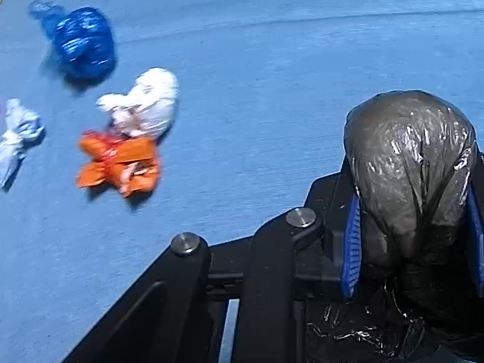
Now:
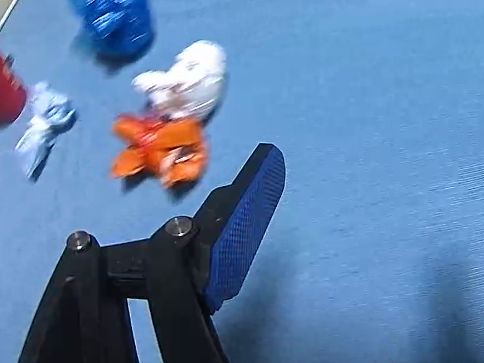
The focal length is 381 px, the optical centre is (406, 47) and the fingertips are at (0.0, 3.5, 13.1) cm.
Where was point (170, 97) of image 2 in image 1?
[129, 117]
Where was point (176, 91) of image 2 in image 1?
[134, 112]
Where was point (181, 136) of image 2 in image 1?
[139, 152]
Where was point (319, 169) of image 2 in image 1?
[260, 184]
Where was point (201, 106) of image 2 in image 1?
[156, 126]
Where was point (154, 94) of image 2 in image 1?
[115, 114]
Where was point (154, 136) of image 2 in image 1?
[114, 151]
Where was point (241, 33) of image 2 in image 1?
[195, 61]
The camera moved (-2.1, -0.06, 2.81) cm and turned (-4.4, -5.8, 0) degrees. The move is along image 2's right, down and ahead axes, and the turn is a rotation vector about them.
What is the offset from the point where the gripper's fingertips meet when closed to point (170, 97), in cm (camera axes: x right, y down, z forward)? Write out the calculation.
Same point in image 1: (129, 117)
Lens distortion: too large to triangulate
Depth by eye ≈ 21.8 cm
Right of the camera ≈ -15.7 cm
Down from the camera ≈ 3.3 cm
Offset = (right, down, depth) - fingertips = (-15.7, 3.3, 21.8) - (0.0, 3.5, 13.1) = (-15.7, -0.2, 8.7) cm
Between the fingers? no
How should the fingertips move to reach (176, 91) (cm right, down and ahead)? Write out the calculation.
Same point in image 1: (134, 112)
Lens distortion: too large to triangulate
Depth by eye ≈ 21.8 cm
Right of the camera ≈ -15.2 cm
Down from the camera ≈ 2.9 cm
Offset = (right, down, depth) - fingertips = (-15.2, 2.9, 21.8) - (0.0, 3.5, 13.1) = (-15.2, -0.6, 8.7) cm
Between the fingers? no
